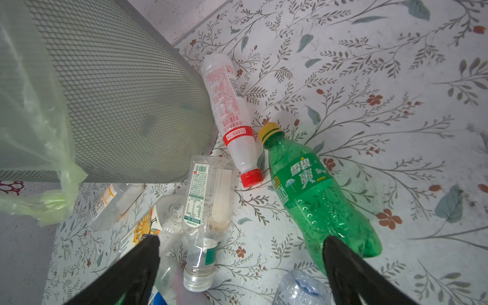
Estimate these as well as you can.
[request] If a robot used the white bottle near (229, 108)'s position as its estimate of where the green bottle near (319, 208) is, which way would that estimate be off in the image, right or left?
[reply] left
[request] Suppose a depth sensor's output is colored so far things are bright and near things are dark. Which of the cap near (251, 177) or the green bottle near (319, 208) shows up darker?
[reply] the green bottle
